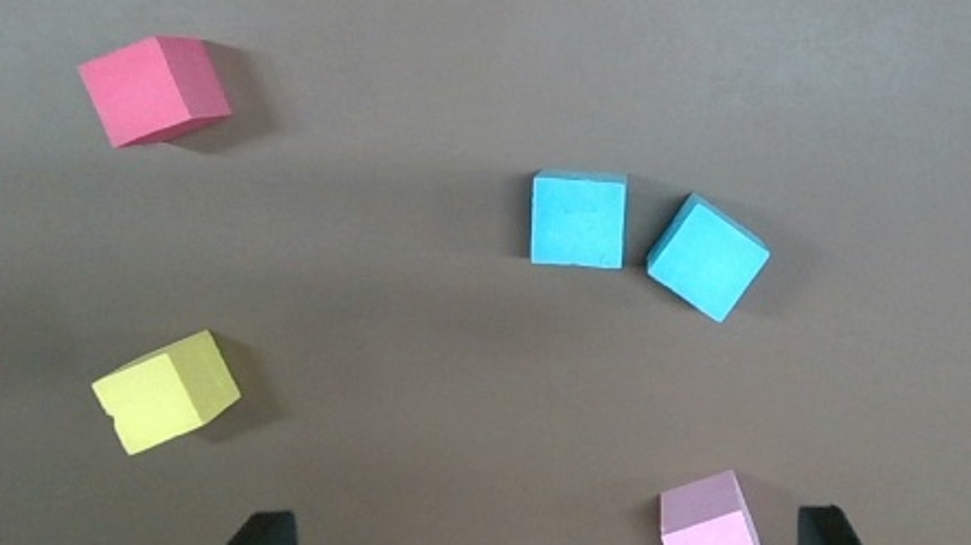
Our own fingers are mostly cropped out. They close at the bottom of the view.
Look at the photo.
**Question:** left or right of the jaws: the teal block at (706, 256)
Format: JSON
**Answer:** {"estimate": "right"}

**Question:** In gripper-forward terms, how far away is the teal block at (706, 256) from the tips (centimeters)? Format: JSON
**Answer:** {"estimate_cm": 40.3}

